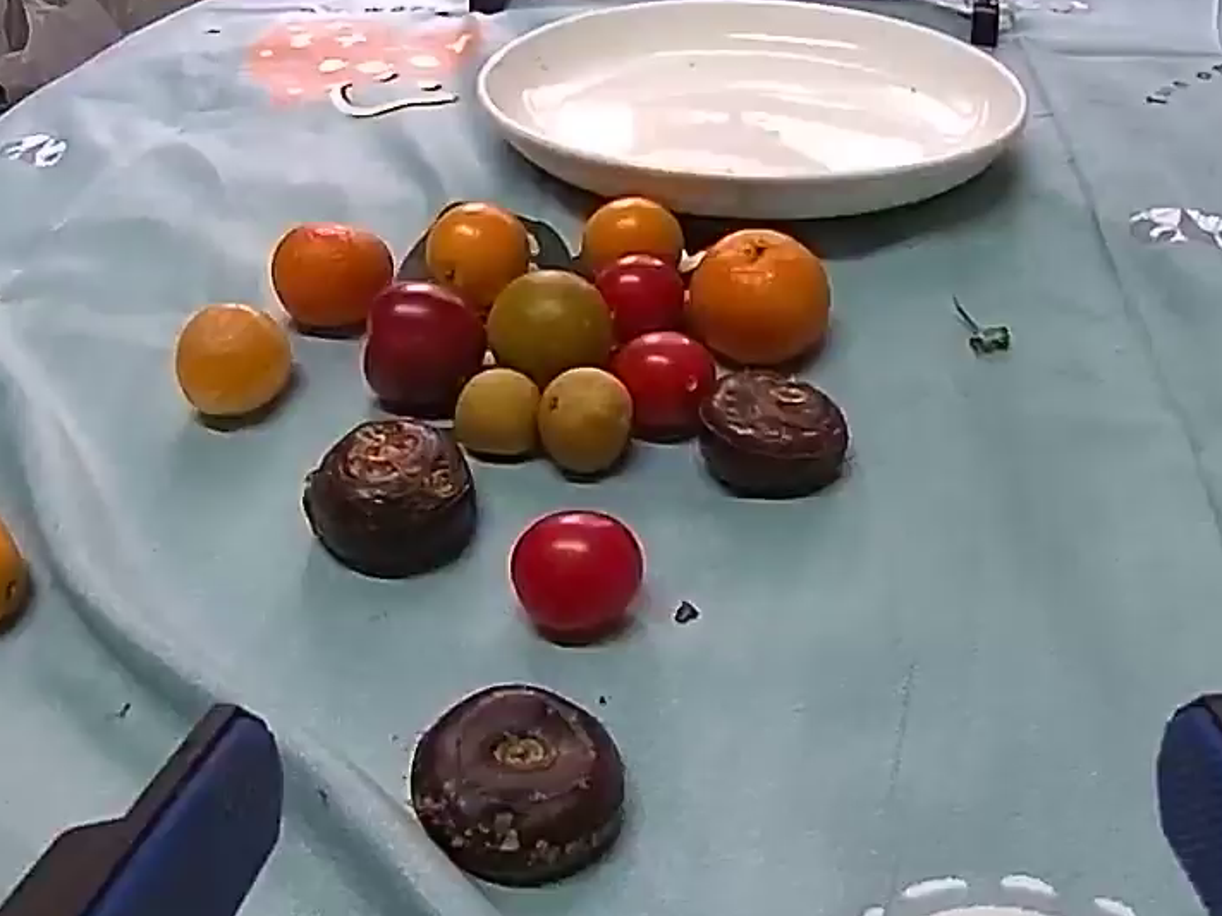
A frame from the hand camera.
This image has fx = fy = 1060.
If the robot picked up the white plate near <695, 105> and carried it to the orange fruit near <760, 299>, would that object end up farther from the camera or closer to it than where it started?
closer
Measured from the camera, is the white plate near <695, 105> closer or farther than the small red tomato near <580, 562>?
farther
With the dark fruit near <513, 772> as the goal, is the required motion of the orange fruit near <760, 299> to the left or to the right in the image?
left
